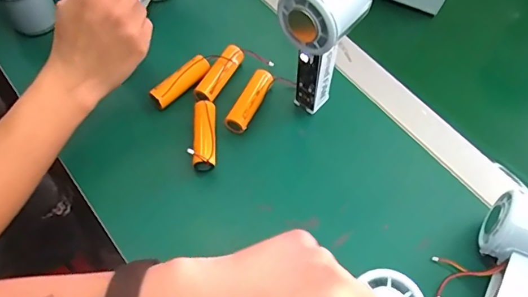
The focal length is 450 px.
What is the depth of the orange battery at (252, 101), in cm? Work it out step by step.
Edge pixels: (268, 71), (230, 131)
True size ≈ 7.4 cm
Size in pixels = √((268 − 230)² + (131 − 71)²) = 71 px
Distance from the camera = focal length × true size ÷ size in pixels = 450 × 7.4 ÷ 71 = 46.9 cm
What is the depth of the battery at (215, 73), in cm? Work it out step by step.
Edge pixels: (238, 46), (199, 100)
True size ≈ 7.0 cm
Size in pixels = √((238 − 199)² + (100 − 46)²) = 67 px
Distance from the camera = focal length × true size ÷ size in pixels = 450 × 7.0 ÷ 67 = 47.0 cm
